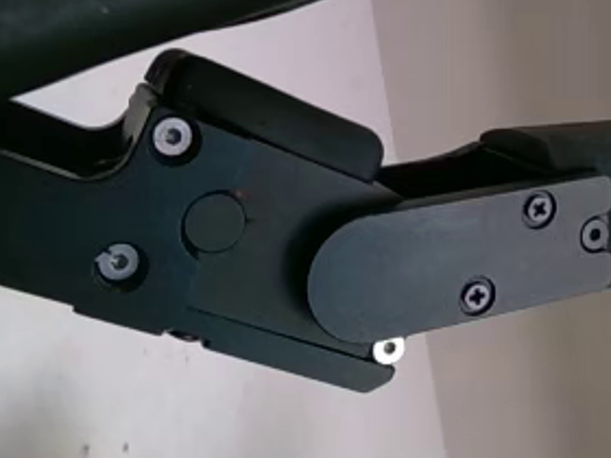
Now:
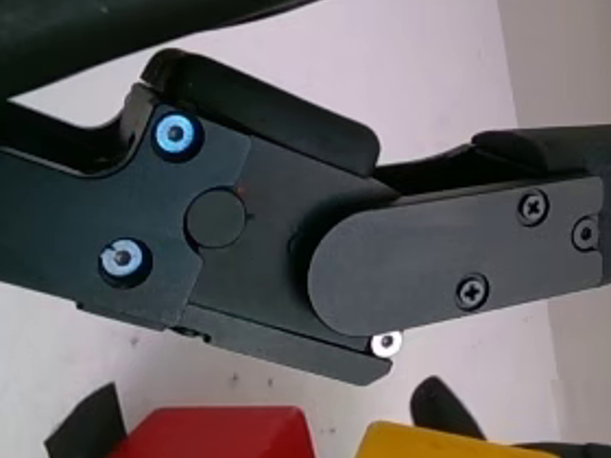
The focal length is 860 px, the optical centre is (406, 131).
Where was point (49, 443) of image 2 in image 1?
out of view
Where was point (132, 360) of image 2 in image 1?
out of view
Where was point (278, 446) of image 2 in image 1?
out of view
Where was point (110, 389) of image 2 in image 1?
out of view
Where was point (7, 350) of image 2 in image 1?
out of view
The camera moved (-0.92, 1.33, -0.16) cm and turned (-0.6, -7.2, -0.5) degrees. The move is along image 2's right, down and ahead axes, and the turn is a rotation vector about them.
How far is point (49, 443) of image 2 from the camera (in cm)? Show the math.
Match in image 1: out of view, so can't triangulate
Depth: about 18.2 cm
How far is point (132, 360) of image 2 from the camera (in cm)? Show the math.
Match in image 1: out of view, so can't triangulate
Depth: about 20.9 cm
